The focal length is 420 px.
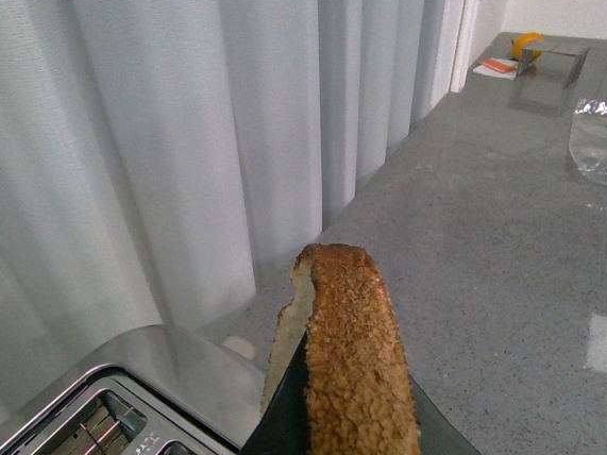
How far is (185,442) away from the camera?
205mm

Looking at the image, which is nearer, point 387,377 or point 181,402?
point 387,377

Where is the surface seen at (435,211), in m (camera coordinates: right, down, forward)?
(0.195, -0.024, 0.632)

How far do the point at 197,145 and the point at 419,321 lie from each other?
0.985 ft

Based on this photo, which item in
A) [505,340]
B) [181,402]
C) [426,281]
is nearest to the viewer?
[181,402]

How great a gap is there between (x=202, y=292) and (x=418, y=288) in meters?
0.25

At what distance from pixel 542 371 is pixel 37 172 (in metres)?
0.47

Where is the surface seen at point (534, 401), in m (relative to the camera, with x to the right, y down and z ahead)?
(0.211, 0.159, 0.390)

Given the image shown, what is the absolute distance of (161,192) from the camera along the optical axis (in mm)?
394

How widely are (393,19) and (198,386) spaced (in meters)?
0.56

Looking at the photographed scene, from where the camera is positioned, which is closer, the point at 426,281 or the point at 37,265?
the point at 37,265

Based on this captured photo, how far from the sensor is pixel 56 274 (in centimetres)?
31.6

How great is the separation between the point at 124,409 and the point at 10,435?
0.184 ft

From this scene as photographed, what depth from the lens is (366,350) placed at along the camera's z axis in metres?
0.07

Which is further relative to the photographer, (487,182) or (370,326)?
(487,182)

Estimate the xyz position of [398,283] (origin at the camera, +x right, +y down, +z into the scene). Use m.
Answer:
(0.115, 0.068, 0.518)

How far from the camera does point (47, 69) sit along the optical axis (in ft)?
0.79

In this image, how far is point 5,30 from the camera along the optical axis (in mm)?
224

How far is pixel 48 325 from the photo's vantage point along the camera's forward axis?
35.3cm

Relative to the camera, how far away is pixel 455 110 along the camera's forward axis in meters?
0.92

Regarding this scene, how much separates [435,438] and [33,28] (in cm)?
27.7

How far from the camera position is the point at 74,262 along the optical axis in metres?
0.31

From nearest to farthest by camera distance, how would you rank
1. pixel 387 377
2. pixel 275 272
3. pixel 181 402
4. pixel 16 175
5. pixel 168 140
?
pixel 387 377, pixel 181 402, pixel 16 175, pixel 168 140, pixel 275 272
